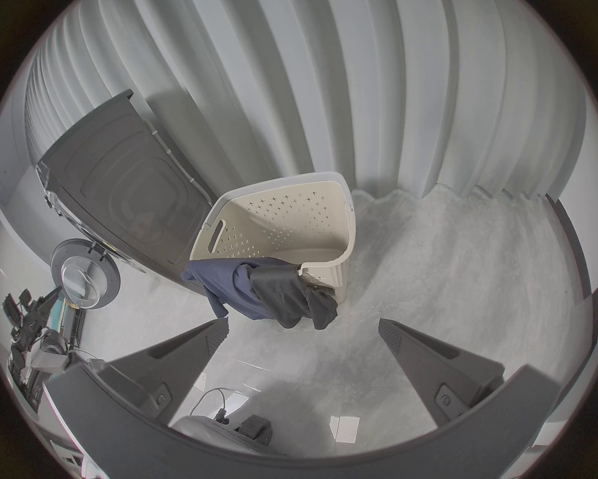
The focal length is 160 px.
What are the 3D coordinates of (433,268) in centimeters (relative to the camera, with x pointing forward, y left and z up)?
(48.4, -49.1, -10.7)

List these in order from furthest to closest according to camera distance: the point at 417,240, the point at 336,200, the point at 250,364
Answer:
the point at 417,240 → the point at 250,364 → the point at 336,200

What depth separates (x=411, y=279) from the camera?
0.49 metres

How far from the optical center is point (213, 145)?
638 millimetres

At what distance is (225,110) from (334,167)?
48.0 cm

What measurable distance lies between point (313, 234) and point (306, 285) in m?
0.30

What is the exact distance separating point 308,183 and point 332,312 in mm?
336

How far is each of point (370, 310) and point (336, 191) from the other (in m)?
0.39

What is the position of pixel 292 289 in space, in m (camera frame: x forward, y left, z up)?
(0.301, 0.012, -0.096)

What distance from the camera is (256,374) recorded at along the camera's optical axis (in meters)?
0.45

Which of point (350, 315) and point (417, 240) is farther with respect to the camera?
point (417, 240)

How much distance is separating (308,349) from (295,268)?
36.0 centimetres

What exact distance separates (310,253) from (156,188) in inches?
25.27

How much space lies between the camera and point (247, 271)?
307 millimetres

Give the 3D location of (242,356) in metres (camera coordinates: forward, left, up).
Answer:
(0.501, 0.213, -0.437)

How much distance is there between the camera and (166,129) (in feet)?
1.55

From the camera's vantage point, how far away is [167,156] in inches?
18.34

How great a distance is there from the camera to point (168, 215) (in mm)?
494

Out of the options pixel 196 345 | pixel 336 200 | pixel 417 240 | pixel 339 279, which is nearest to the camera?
pixel 196 345

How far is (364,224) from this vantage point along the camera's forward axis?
679mm

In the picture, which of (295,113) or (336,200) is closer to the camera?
(336,200)

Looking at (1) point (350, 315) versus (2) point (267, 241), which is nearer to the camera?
(1) point (350, 315)

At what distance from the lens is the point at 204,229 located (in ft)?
1.32
